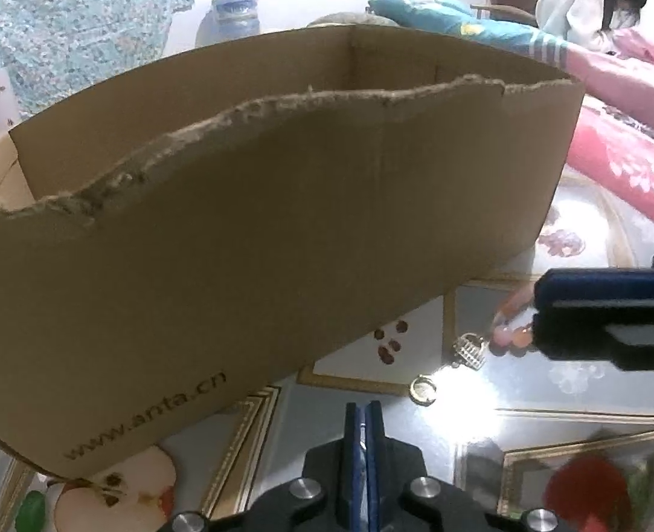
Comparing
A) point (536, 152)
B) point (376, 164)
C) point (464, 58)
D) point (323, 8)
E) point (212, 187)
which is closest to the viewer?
point (212, 187)

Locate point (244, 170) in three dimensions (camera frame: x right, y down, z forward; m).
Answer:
(-0.020, -0.024, 0.087)

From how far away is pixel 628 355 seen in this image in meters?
0.068

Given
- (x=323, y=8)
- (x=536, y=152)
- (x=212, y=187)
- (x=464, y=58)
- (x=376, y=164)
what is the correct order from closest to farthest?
1. (x=212, y=187)
2. (x=376, y=164)
3. (x=536, y=152)
4. (x=464, y=58)
5. (x=323, y=8)

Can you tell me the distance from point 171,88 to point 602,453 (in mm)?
335

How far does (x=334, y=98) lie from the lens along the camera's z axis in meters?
0.087

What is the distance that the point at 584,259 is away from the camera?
0.198 meters

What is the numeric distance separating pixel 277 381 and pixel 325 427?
2.9cm

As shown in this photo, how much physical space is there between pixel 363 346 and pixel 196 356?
0.076 meters

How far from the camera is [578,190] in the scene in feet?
0.805

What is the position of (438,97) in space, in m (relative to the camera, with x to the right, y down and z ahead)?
(0.032, -0.053, 0.102)

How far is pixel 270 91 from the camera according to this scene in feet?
0.906

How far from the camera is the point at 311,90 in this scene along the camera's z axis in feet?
0.960

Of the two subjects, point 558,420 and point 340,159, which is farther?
point 558,420

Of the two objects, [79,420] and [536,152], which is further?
[536,152]

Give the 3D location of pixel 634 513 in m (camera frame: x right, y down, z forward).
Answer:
(0.126, 0.095, 0.086)

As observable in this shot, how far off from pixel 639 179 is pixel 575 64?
1.312 ft

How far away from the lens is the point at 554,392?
135mm

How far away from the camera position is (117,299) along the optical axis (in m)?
0.087

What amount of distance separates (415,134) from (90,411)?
138mm

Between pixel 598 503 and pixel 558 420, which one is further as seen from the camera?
pixel 558 420

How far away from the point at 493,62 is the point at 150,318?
21.9cm

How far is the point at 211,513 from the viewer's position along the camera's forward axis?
0.108 metres
